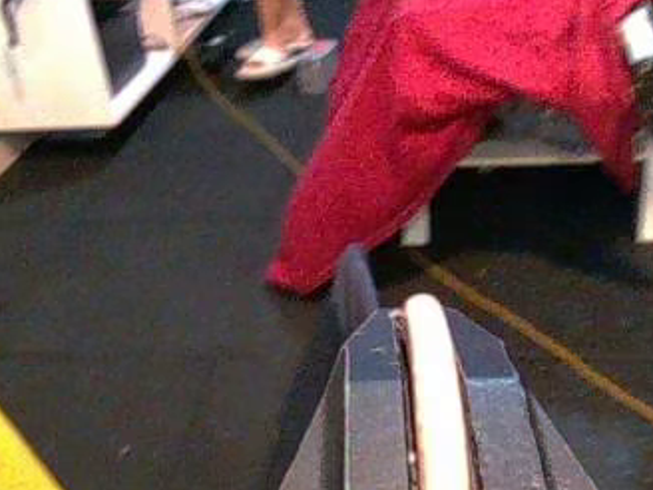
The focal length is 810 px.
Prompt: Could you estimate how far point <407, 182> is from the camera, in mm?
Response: Approximately 1244 millimeters.

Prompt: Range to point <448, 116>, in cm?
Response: Roughly 118.1 centimeters.

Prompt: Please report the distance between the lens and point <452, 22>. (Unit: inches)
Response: Approximately 47.1 inches.

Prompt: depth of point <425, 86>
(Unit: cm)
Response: 118.5 centimeters or so.

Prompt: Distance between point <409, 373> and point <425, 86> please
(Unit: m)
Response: approx 1.132 meters

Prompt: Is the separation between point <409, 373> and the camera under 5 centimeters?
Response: No

